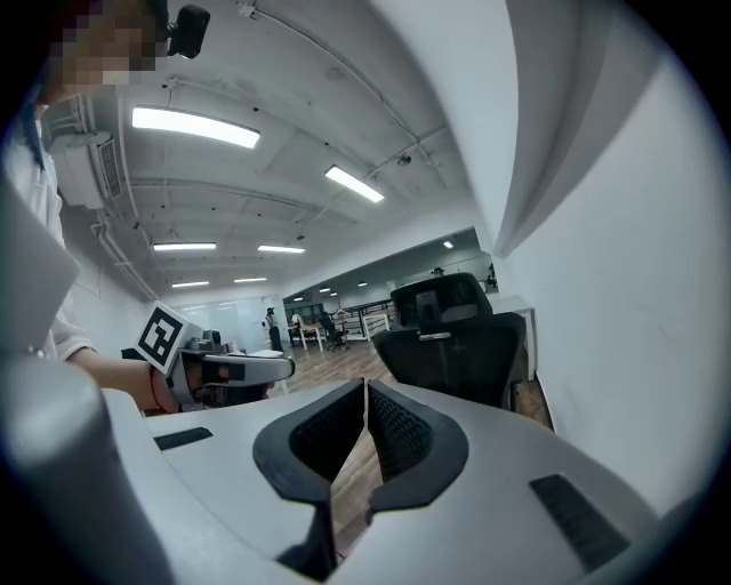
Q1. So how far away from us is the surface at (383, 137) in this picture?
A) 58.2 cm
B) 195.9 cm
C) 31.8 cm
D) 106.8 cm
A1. B) 195.9 cm

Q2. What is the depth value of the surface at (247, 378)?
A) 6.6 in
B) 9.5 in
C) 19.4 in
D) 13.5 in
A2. A) 6.6 in

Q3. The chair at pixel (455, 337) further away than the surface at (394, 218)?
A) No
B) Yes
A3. A) No

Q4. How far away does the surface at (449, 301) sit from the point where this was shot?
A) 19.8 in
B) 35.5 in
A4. A) 19.8 in

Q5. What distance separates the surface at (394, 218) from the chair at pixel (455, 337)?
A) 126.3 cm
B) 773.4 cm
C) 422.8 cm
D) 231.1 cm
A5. C) 422.8 cm

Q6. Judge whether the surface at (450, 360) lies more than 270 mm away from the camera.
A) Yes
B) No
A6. A) Yes

